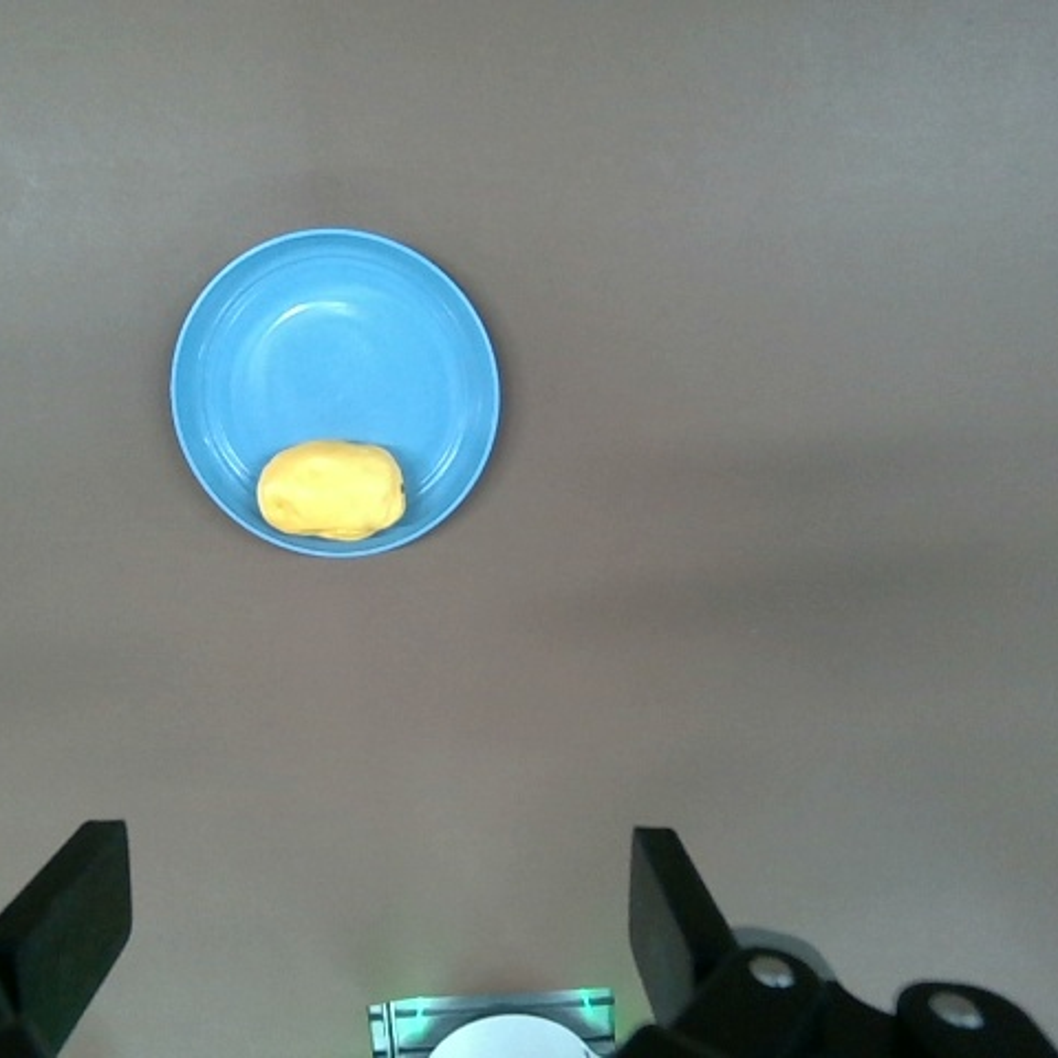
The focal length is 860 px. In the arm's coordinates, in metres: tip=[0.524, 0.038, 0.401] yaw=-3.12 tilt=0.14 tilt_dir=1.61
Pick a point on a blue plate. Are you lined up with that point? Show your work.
Blue plate: at (333, 336)
Spot straight below the gripper: (418, 468)
Offset right in the image ≈ -0.050 m
Offset up in the image ≈ 0.083 m
Image right, in the arm's axes = (cos(yaw), sin(yaw)) = (cos(-3.12), sin(-3.12)) = (-1.000, -0.022)
Image up, in the arm's axes = (-sin(yaw), cos(yaw)) = (0.022, -1.000)
Move = offset right × image right + offset up × image up = -0.050 × (-1.000, -0.022) + 0.083 × (0.022, -1.000) = (0.052, -0.082) m
Target = tip + move = (0.524, 0.038) + (0.052, -0.082) = (0.576, -0.044) m
Distance to move = √(0.052² + (-0.082)²) = 0.097 m
Lined up (within 0.02 m)? 0.097 ≥ 0.02, so no
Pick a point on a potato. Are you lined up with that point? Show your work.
Potato: at (333, 490)
Spot straight below the gripper: (418, 468)
Offset right in the image ≈ -0.049 m
Offset up in the image ≈ -0.004 m
Image right, in the arm's axes = (cos(yaw), sin(yaw)) = (cos(-3.12), sin(-3.12)) = (-1.000, -0.022)
Image up, in the arm's axes = (-sin(yaw), cos(yaw)) = (0.022, -1.000)
Move = offset right × image right + offset up × image up = -0.049 × (-1.000, -0.022) + (-0.004) × (0.022, -1.000) = (0.049, 0.005) m
Target = tip + move = (0.524, 0.038) + (0.049, 0.005) = (0.573, 0.043) m
Distance to move = √(0.049² + 0.005²) = 0.049 m
Lined up (within 0.02 m)? 0.049 ≥ 0.02, so no
